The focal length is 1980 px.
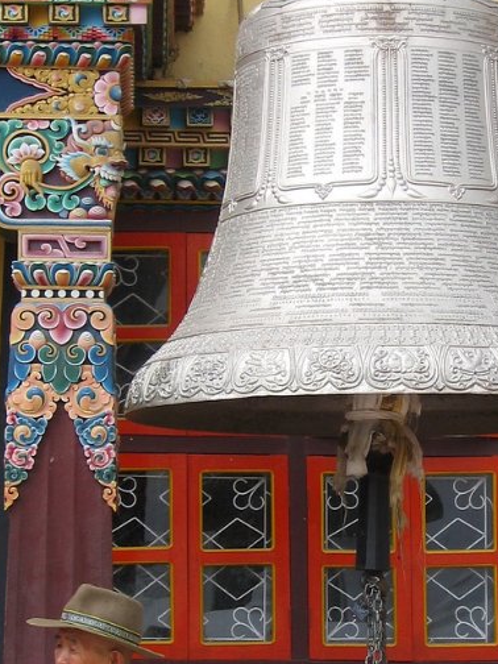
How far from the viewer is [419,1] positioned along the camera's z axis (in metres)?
5.35

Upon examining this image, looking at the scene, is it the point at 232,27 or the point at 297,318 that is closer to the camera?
the point at 297,318

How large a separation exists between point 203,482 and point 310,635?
29.3 inches

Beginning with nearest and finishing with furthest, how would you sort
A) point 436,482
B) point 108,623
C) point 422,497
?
point 108,623 → point 422,497 → point 436,482

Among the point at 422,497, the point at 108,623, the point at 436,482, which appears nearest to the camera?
the point at 108,623

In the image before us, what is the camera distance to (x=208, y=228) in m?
7.95

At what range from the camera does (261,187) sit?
5357mm

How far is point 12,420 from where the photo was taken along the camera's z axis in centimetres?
710

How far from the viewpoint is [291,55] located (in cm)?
539

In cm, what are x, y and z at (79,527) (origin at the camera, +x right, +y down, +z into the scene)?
(-61, 70, 710)

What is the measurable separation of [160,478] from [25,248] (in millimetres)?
1291

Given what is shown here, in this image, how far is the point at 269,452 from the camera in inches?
311

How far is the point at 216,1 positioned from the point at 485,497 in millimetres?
2318

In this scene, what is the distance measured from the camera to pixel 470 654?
7.80 m

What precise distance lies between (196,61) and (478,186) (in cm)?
313

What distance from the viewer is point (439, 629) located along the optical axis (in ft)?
25.8

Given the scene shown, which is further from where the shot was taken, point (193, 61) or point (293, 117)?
point (193, 61)

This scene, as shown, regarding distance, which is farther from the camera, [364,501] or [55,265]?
[55,265]

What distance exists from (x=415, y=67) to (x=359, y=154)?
29cm

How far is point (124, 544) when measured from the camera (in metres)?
7.87

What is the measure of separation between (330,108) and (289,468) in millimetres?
2847

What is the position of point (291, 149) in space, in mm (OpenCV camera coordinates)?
(115, -488, 5332)

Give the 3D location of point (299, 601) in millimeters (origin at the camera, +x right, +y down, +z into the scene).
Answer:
(200, 1069, 7821)
